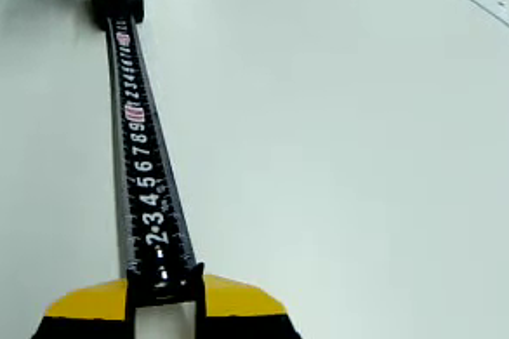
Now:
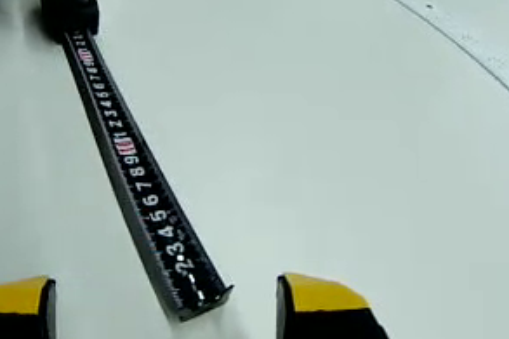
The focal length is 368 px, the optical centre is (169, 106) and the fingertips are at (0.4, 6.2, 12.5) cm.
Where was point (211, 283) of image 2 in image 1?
[182, 262]
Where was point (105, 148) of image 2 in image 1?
[115, 118]
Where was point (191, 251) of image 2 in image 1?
[171, 224]
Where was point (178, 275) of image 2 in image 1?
[144, 246]
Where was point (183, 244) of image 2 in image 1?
[163, 215]
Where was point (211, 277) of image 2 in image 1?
[183, 255]
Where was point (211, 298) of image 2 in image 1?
[175, 278]
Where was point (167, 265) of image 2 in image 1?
[137, 233]
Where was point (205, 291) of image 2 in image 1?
[171, 269]
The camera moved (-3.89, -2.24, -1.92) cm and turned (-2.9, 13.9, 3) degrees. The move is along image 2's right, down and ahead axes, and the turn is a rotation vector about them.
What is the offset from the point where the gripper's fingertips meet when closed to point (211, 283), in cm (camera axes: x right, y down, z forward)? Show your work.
Match in image 1: (182, 262)
Lens distortion: significant, but it mostly cancels in the depth
With the camera's turn undone = (182, 262) rotated by (2.9, -13.9, -3) degrees = (100, 244)
Disparity in x = 100 − 211 = -111 px
Pixels from centre = 100 − 169 = -69 px
Depth = (focal length × move right − pixels from centre × move ahead) / disparity = (368 × (-3.89) − (-69) × (-1.92)) / (-111) = (-1431.52 − 132.48) / (-111) = -1564 / (-111) = 14.1 cm
Right of the camera ≈ 1.7 cm
Down from the camera ≈ 7.4 cm
From the fingertips = (right, down, depth) − fingertips = (1.7, 7.4, 14.1) − (0.4, 6.2, 12.5) = (1.3, 1.2, 1.6) cm
Between the fingers? no
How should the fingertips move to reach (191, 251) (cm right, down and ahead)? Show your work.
Match in image 1: (171, 224)
Lens distortion: small
With the camera's turn undone = (171, 224) rotated by (2.9, -13.9, -3) degrees = (87, 209)
Disparity in x = 87 − 191 = -104 px
Pixels from centre = 87 − 169 = -82 px
Depth = (focal length × move right − pixels from centre × move ahead) / disparity = (368 × (-3.89) − (-82) × (-1.92)) / (-104) = (-1431.52 − 157.44) / (-104) = -1588.96 / (-104) = 15.3 cm
Right of the camera ≈ 1.0 cm
Down from the camera ≈ 6.4 cm
From the fingertips = (right, down, depth) − fingertips = (1.0, 6.4, 15.3) − (0.4, 6.2, 12.5) = (0.6, 0.2, 2.8) cm
Between the fingers? no
